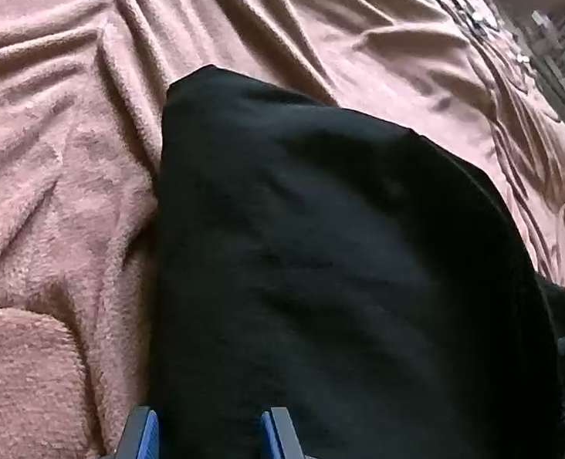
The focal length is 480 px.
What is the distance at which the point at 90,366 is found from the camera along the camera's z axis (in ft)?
0.40

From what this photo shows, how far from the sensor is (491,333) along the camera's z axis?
171 millimetres

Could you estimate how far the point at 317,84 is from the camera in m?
0.27

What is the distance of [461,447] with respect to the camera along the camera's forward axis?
15.4cm

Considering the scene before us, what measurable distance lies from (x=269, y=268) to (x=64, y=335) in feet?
0.21

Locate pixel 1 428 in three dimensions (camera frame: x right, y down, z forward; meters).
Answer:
(-0.072, 0.051, 0.099)

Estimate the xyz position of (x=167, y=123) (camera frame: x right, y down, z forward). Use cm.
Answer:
(-3.9, -3.8, 16.0)

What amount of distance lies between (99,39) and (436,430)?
0.21 m

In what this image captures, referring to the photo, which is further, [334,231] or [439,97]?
[439,97]

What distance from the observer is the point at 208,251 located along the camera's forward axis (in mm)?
136

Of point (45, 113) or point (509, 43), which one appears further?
point (509, 43)

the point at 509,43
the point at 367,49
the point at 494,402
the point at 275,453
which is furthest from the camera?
the point at 509,43

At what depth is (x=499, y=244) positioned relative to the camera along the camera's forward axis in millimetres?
173

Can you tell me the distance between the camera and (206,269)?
134mm

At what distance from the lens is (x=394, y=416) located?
140 mm

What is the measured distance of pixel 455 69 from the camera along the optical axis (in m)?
0.43

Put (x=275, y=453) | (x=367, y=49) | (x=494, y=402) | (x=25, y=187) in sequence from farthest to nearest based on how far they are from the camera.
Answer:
(x=367, y=49)
(x=494, y=402)
(x=25, y=187)
(x=275, y=453)

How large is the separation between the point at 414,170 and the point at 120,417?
0.440 ft

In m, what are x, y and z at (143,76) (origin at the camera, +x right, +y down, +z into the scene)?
(-0.058, -0.068, 0.193)

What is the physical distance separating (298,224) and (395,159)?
0.05m

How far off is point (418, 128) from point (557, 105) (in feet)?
4.57

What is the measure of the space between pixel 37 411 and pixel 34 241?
0.172 ft

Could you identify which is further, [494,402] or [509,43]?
[509,43]
